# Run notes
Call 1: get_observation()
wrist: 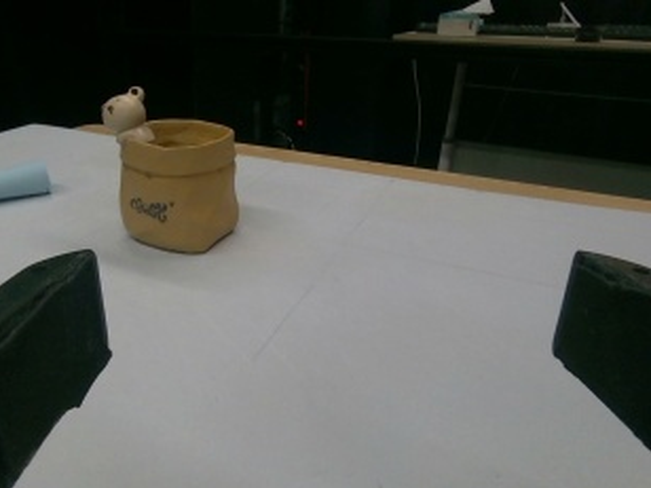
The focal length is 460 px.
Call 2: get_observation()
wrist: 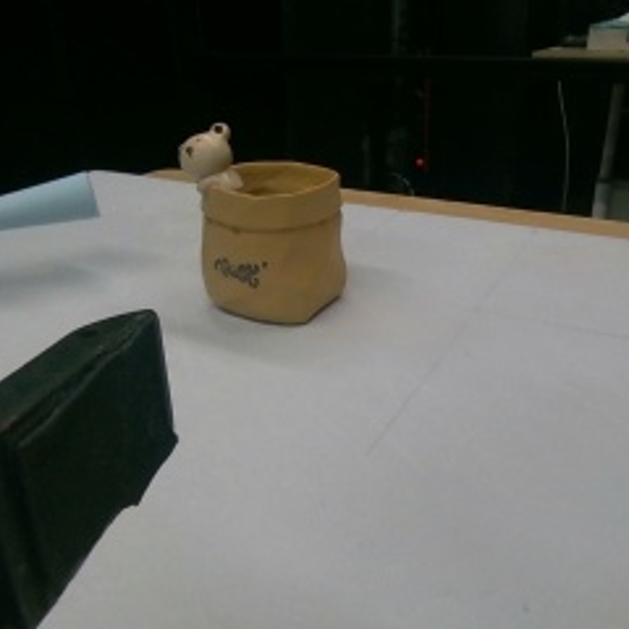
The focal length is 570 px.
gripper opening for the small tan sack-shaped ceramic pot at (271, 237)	7.6 cm
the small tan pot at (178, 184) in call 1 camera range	29.3 cm
